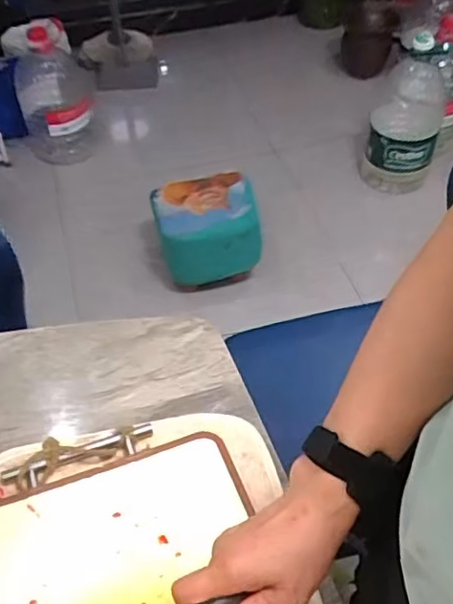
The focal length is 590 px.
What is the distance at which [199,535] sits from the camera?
0.496 m

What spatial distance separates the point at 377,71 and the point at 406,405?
2.173m

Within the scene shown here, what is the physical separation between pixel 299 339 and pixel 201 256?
1.730ft

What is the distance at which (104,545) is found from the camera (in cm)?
49.1

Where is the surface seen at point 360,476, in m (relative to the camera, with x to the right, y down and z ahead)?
(0.086, 0.112, 0.373)

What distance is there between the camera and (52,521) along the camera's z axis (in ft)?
1.666

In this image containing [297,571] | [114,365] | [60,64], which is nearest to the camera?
[297,571]

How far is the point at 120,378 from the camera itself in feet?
2.086

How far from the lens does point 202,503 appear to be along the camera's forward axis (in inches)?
20.31

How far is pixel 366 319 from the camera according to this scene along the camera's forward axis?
1.049m

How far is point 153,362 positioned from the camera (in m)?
0.648

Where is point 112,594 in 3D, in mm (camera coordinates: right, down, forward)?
(-93, 239, 461)

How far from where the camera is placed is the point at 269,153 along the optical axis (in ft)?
6.790

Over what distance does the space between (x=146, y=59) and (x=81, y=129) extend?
18.42 inches

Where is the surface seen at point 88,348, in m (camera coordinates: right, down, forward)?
(-0.155, 0.053, 0.660)

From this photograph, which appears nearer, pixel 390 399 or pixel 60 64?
pixel 390 399

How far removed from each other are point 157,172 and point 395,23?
1.007 meters

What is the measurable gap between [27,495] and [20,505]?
0.012 meters

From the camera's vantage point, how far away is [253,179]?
1.890 m

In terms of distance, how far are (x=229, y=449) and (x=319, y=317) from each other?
0.516 metres

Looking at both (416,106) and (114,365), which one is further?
(416,106)

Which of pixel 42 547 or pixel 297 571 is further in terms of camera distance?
pixel 42 547

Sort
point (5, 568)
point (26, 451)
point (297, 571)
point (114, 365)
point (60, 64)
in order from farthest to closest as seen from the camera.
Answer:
point (60, 64)
point (114, 365)
point (26, 451)
point (5, 568)
point (297, 571)
